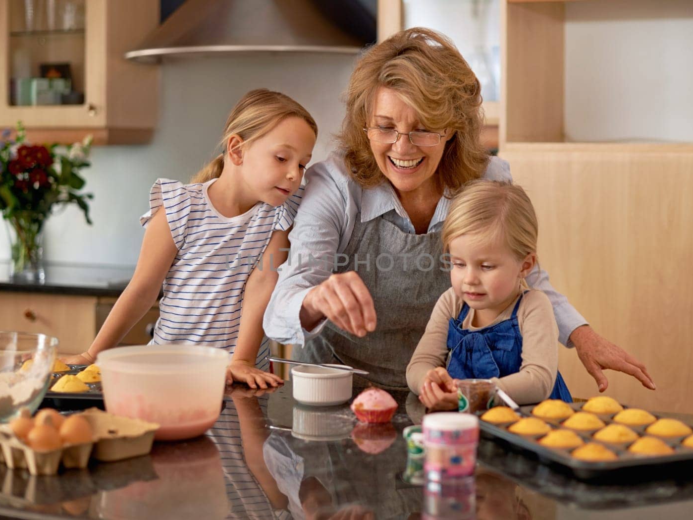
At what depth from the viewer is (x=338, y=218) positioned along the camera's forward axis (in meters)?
1.75

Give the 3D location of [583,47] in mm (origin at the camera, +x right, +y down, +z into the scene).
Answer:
(749, -670, 2787)

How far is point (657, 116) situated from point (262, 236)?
58.7 inches

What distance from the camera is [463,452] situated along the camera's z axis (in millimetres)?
917

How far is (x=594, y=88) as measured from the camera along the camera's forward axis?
9.14ft

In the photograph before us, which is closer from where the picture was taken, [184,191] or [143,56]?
[184,191]

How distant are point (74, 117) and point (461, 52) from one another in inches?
55.0

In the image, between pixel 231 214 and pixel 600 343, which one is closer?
pixel 600 343

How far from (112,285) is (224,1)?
990 millimetres

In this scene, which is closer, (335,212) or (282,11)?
(335,212)

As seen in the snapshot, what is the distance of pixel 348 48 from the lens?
2672mm

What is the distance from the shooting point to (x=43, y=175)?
3128 mm

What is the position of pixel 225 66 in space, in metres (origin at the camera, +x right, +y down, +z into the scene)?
(-0.45, -0.72, 3.26)

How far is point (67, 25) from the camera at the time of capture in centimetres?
314

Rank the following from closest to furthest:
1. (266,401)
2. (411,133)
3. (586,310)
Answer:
(266,401) → (411,133) → (586,310)

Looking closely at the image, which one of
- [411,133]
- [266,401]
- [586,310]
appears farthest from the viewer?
[586,310]

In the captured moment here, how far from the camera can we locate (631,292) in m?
2.44

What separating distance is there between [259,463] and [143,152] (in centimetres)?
253

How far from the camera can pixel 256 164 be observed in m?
1.80

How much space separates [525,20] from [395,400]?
158 cm

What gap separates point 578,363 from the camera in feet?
8.17

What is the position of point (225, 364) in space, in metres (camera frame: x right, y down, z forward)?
(-0.16, 0.14, 1.16)

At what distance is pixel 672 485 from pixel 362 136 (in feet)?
3.28
